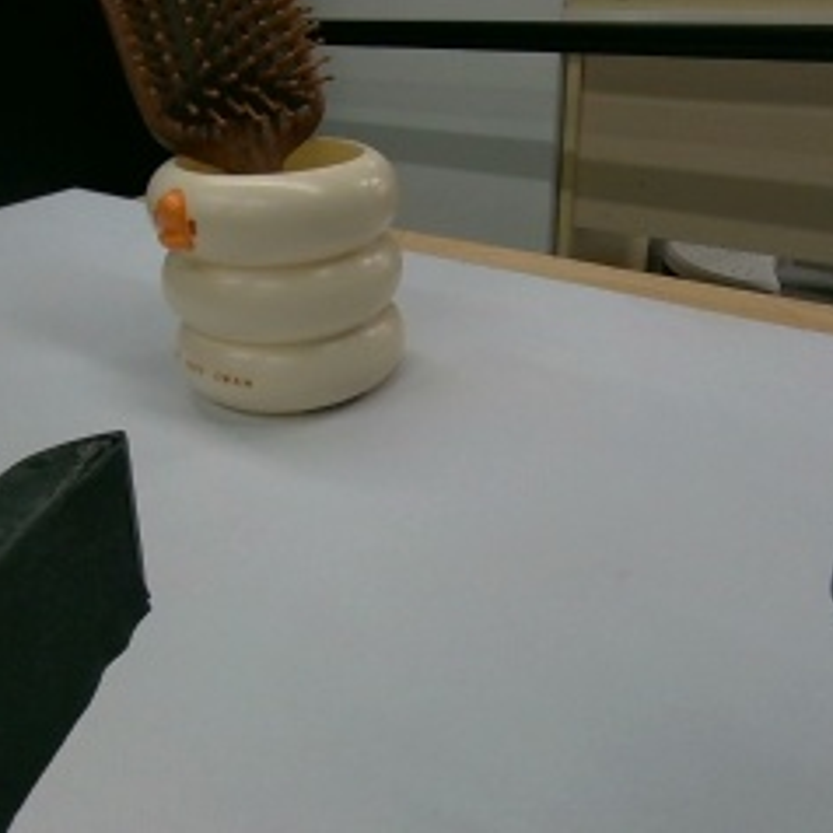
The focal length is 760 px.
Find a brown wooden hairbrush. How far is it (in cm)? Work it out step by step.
Location: (218, 61)
Opposite edges: (131, 84), (320, 84)
Size in pixels = 320 - 131 = 189 px
Actual size ≈ 7.7 cm
Depth = focal length · actual size / size in pixels = 760 · 7.7 / 189 = 31.0 cm
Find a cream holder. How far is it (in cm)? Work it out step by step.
Location: (281, 274)
Opposite edges: (165, 296), (400, 261)
Size in pixels = √((400 - 165)² + (296 - 261)²) = 238 px
Actual size ≈ 9.8 cm
Depth = focal length · actual size / size in pixels = 760 · 9.8 / 238 = 31.3 cm
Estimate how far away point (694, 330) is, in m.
0.395
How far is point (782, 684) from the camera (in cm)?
20.0
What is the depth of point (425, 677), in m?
0.205
